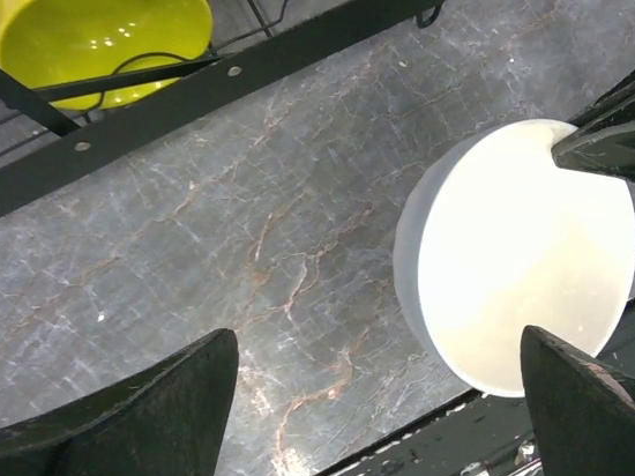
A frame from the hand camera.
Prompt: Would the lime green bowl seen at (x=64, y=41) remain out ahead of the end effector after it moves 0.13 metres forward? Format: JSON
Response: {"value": true}

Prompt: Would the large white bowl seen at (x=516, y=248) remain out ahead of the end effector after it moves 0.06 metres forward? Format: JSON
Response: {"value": true}

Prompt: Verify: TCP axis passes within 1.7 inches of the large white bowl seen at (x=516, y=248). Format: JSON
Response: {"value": false}

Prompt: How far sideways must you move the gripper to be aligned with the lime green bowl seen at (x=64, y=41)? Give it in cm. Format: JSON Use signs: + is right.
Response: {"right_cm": -18}

